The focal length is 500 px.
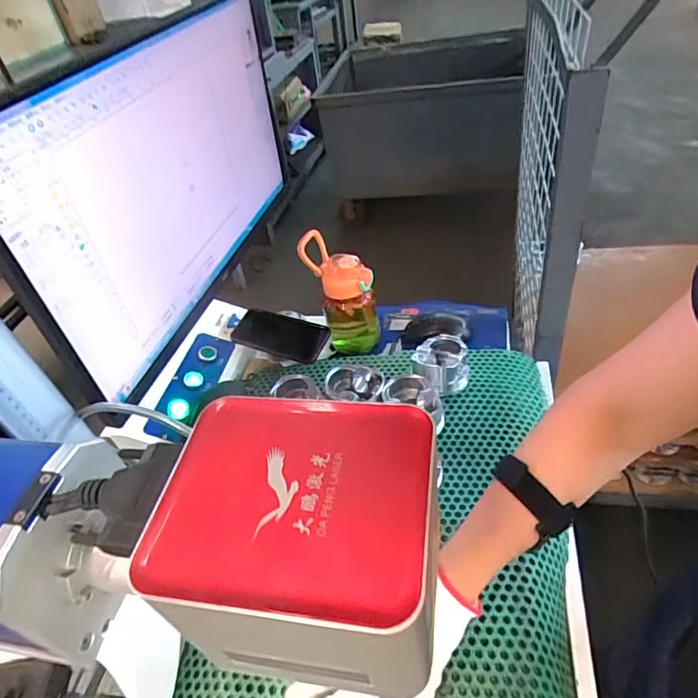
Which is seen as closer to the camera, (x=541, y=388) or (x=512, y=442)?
(x=512, y=442)

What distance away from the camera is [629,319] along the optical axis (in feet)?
5.234

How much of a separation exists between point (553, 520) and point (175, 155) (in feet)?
1.633

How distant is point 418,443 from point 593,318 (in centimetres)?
153.8

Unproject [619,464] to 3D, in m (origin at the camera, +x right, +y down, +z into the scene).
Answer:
(0.202, 0.086, 0.375)

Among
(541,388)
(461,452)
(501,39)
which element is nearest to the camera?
(461,452)

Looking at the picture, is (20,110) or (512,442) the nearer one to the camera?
(20,110)

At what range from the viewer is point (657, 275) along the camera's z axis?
1516 mm

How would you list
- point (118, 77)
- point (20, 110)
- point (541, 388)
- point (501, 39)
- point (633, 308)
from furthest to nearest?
point (501, 39) → point (633, 308) → point (541, 388) → point (118, 77) → point (20, 110)

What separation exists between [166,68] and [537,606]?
0.659 meters

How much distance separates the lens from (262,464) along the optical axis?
230mm

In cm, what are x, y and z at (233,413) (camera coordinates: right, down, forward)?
(-5.8, 3.2, 25.1)

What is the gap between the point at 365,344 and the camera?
0.875m

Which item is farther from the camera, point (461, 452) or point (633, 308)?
point (633, 308)

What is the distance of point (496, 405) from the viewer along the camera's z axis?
71.0 centimetres

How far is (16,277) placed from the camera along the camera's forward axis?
36.8 centimetres

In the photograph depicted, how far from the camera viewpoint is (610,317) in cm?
157.6

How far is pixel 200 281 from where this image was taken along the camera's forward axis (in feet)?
1.968

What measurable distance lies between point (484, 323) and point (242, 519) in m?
0.716

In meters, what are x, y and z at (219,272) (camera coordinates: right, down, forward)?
(-0.164, -0.097, 0.632)

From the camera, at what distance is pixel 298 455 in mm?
231

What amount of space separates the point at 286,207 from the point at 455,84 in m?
1.110

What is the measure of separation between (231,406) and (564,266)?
2.301 ft
